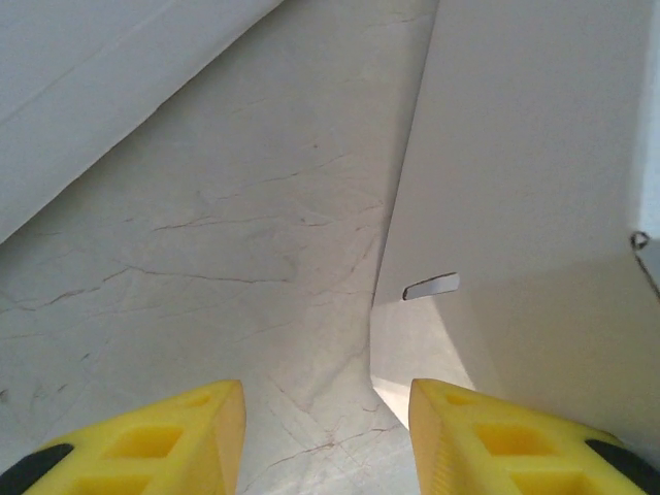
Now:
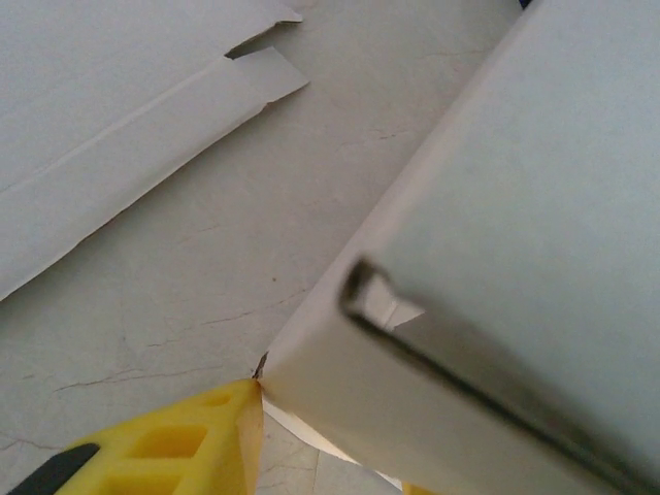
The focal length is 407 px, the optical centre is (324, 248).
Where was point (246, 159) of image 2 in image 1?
[284, 38]
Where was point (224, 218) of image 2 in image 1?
[269, 92]
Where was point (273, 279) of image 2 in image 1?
[314, 147]
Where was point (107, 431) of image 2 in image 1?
on the gripper
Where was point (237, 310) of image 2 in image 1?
[287, 171]
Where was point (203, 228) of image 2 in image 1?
[253, 100]
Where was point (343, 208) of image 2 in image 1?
[370, 87]
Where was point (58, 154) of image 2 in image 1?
[129, 24]
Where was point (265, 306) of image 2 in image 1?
[309, 169]
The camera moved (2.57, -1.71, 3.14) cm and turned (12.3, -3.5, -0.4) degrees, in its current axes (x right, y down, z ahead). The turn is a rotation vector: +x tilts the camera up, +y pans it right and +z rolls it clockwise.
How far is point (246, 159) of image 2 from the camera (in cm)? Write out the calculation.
In image 1: (284, 38)
Lens distortion: small
Without the rotation = (284, 38) rotated by (-12.3, 3.5, 0.4) degrees = (312, 139)
Shift in x = 312 − 246 = 66 px
Pixels from centre = 312 − 324 = -12 px
Depth = (focal length × move right − pixels from centre × move ahead) / shift = (407 × 2.57 − (-12) × 3.14) / 66 = (1045.99 − (-37.68)) / 66 = 1083.67 / 66 = 16.4 cm
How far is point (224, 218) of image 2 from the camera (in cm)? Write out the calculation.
In image 1: (269, 92)
Lens distortion: small
Without the rotation = (269, 92) rotated by (-12.3, 3.5, 0.4) degrees = (297, 186)
Shift in x = 297 − 224 = 73 px
Pixels from centre = 297 − 324 = -27 px
Depth = (focal length × move right − pixels from centre × move ahead) / shift = (407 × 2.57 − (-27) × 3.14) / 73 = (1045.99 − (-84.78)) / 73 = 1130.77 / 73 = 15.5 cm
